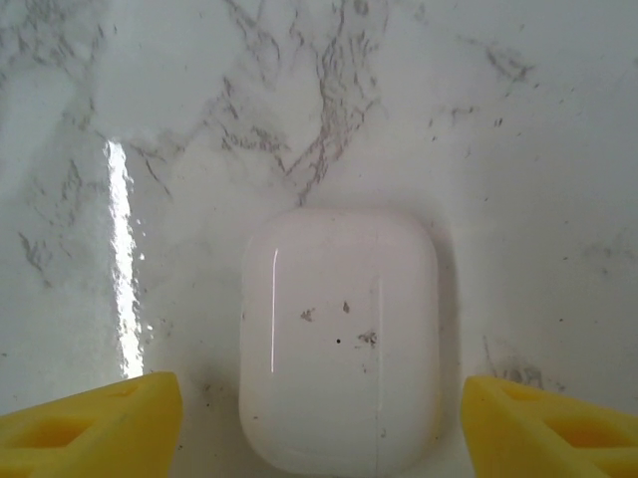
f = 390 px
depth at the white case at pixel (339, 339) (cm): 8.3
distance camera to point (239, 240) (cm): 10.4
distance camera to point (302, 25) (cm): 11.0
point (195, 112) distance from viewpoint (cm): 10.8
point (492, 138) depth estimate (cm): 10.5
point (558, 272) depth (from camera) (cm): 10.1
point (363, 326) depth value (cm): 8.3
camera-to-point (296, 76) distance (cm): 10.9
